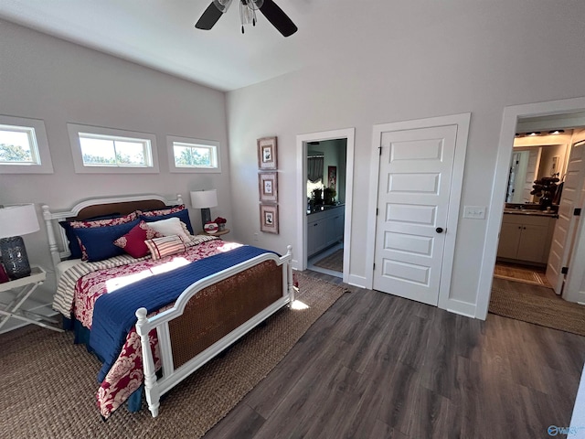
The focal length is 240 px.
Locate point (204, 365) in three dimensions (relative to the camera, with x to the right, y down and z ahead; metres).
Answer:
(-0.72, 1.19, 1.93)

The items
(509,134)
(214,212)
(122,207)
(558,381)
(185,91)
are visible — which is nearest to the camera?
(558,381)

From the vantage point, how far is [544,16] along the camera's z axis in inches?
75.4

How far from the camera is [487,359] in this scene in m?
1.98

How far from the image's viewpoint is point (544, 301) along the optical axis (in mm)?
2812

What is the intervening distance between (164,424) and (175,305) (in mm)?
725

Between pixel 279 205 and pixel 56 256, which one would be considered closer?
pixel 56 256

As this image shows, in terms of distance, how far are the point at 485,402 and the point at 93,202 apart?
4144 millimetres

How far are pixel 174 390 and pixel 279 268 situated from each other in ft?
4.28

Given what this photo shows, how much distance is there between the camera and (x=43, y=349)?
2123mm

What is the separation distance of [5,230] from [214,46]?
2.61m

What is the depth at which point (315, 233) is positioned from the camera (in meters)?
4.31

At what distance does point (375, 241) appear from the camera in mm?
3045

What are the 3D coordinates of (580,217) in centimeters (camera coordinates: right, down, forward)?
(322, -3, 263)

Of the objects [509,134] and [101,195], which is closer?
[509,134]

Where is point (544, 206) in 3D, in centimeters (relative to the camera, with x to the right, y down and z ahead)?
(411, -22, 384)

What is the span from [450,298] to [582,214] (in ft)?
5.59

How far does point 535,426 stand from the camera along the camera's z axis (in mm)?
1457

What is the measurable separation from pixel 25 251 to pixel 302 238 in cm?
304

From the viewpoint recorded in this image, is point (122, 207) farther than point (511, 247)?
No

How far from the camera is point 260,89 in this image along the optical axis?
3684mm

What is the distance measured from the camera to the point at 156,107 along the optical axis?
3309 mm

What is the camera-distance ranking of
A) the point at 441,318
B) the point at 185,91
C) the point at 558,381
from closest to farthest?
the point at 558,381 → the point at 441,318 → the point at 185,91
